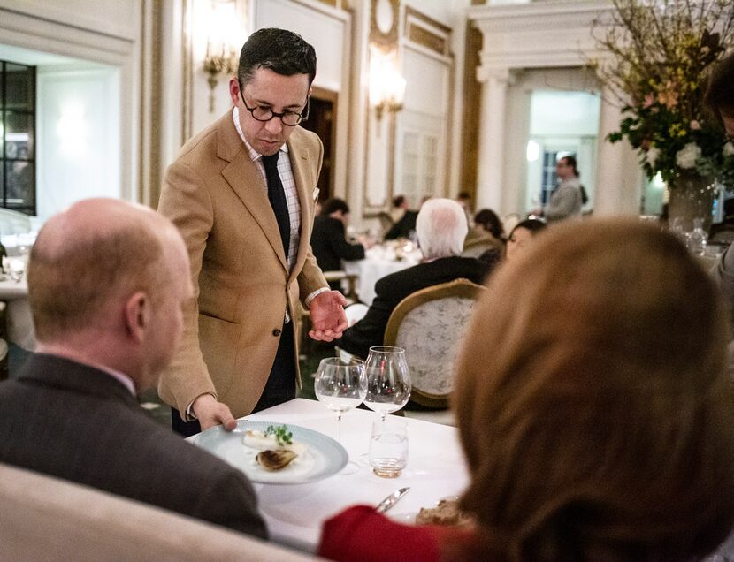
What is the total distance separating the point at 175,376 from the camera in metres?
1.72

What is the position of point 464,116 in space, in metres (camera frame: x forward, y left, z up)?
(11.24, -1.42, 2.40)

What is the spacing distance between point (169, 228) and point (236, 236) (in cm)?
88

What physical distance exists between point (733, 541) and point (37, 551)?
46.0 inches

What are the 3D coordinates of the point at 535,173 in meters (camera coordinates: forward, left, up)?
(15.16, -3.30, 2.10)

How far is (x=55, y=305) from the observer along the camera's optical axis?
1.01 m

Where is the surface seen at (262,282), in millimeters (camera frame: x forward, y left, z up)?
(2004, 271, -3)

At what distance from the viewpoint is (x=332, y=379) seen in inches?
63.4

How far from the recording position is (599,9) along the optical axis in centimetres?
967

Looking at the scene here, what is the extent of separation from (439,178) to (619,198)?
2634mm

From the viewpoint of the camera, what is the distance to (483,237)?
568 centimetres

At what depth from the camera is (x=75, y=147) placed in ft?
21.0

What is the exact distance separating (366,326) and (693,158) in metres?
1.84

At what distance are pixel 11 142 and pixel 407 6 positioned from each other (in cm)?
532

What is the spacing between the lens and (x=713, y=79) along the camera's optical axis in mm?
1804

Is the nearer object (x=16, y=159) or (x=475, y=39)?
(x=16, y=159)

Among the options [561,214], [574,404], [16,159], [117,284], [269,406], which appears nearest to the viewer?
[574,404]

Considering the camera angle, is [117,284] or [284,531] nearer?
[117,284]

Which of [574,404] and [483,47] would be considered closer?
[574,404]

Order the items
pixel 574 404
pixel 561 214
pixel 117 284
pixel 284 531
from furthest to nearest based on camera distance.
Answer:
pixel 561 214 > pixel 284 531 > pixel 117 284 > pixel 574 404

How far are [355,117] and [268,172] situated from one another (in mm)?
7090

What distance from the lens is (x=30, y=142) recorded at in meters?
6.61

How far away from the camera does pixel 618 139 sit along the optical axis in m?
4.20
